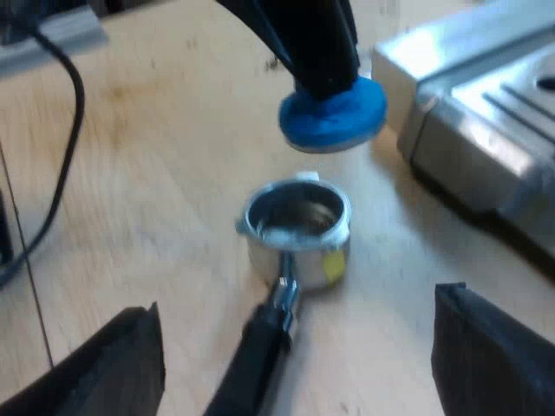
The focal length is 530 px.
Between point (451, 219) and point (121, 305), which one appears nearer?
point (121, 305)

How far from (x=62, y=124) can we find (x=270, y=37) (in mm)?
292

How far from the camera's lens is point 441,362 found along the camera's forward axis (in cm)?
11.0

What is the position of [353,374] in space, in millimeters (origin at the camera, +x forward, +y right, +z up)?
(264, 34, -78)

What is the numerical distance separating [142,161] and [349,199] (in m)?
0.157

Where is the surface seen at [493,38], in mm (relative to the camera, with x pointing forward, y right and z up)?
(367, 143, 123)

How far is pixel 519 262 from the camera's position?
30.2cm

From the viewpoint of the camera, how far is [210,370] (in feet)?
0.893

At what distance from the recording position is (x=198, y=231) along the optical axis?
339 millimetres

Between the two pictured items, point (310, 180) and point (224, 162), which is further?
point (224, 162)

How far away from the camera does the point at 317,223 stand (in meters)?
0.304

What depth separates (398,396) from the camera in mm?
254

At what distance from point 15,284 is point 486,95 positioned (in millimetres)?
304

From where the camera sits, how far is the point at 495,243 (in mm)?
312

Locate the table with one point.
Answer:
(156, 156)

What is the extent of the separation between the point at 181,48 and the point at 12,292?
280mm

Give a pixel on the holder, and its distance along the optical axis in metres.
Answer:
(297, 221), 0.306 metres

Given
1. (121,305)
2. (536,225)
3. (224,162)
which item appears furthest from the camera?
(224,162)

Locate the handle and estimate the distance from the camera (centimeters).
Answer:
(251, 354), 24.4 centimeters

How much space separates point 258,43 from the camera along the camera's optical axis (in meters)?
0.494
